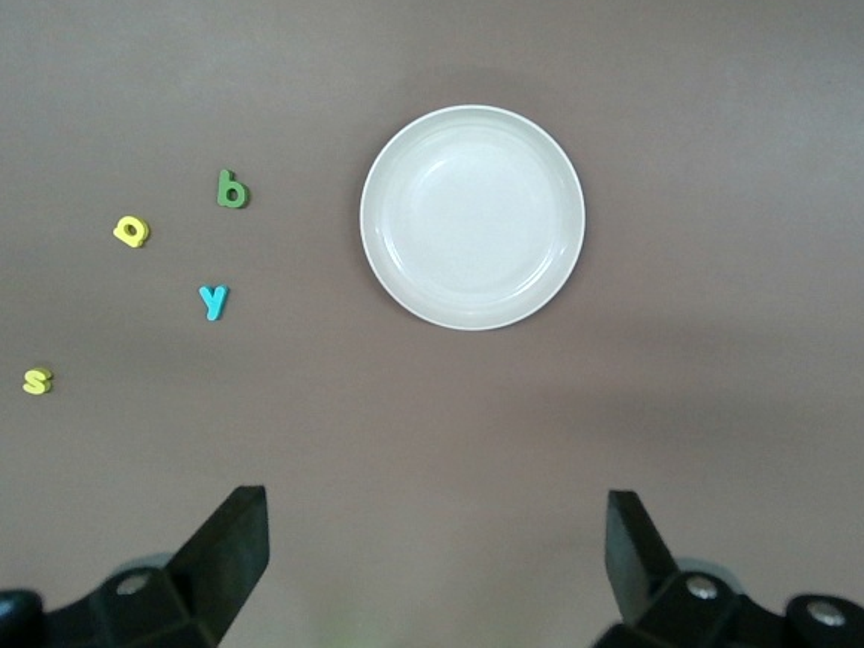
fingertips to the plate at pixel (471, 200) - right by 0.006 metres, up by 0.101 metres, forward by 0.376 metres
